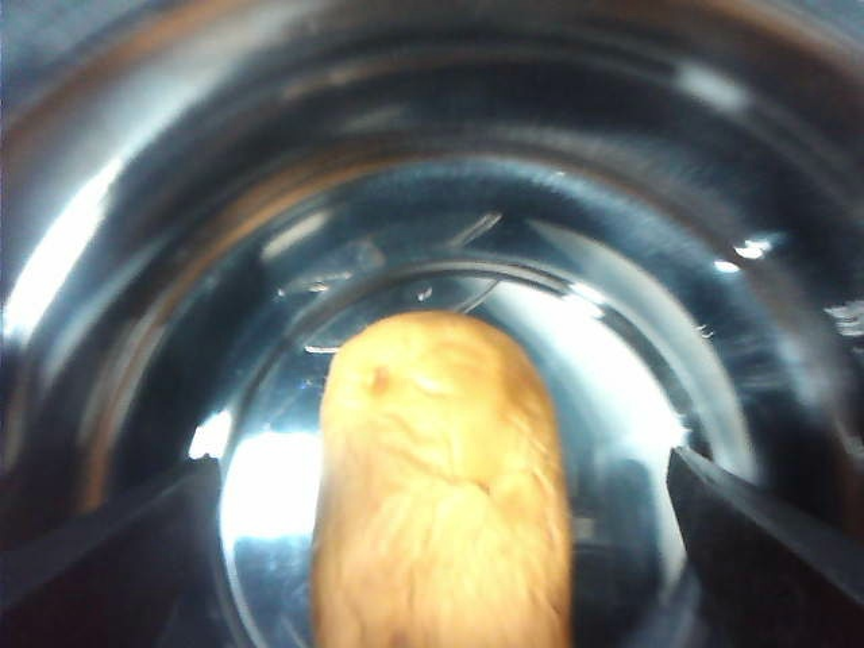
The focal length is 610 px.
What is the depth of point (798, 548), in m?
0.083
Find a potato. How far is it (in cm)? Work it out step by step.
Position in the image: (446, 547)
Edges: (323, 479), (563, 479)
Apparent size = 563 − 323 = 240 px
Actual size ≈ 4.3 cm
Distance from the camera = focal length × actual size ÷ apparent size = 610 × 4.3 ÷ 240 = 10.9 cm
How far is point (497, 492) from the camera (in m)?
0.102
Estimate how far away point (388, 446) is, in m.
0.105
